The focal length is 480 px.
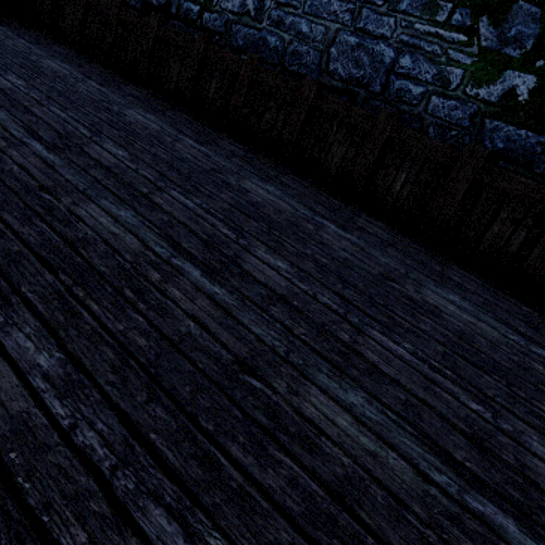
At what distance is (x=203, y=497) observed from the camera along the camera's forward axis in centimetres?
190

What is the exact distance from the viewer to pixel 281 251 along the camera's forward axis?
3.89 m

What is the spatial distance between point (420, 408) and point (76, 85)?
546 centimetres

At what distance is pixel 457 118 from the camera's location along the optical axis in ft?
17.2

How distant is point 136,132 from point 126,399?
3.76 metres

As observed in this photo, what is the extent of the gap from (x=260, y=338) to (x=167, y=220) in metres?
1.30

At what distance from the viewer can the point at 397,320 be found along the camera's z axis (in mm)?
3663

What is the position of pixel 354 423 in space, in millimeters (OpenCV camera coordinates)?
(379, 727, 2584)

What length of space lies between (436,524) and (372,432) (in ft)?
1.46

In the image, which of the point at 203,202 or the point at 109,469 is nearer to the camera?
the point at 109,469

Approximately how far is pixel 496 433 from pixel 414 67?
12.8ft

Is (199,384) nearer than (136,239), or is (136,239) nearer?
(199,384)

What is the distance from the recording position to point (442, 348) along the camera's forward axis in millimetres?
3565

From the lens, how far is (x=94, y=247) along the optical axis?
2.94m

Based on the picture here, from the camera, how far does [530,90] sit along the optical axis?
4853mm

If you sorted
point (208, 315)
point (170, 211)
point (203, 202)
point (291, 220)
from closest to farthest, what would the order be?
point (208, 315), point (170, 211), point (203, 202), point (291, 220)

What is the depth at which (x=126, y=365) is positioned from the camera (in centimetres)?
226

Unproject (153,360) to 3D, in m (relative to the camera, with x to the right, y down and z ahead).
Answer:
(-0.60, 0.42, 2.35)

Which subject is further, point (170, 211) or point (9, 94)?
point (9, 94)

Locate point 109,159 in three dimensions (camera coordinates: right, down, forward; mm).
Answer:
(-1521, -1056, 4175)

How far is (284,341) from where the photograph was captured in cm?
292

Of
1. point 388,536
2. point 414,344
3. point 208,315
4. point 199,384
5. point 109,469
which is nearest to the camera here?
point 109,469

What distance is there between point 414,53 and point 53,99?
13.5 ft
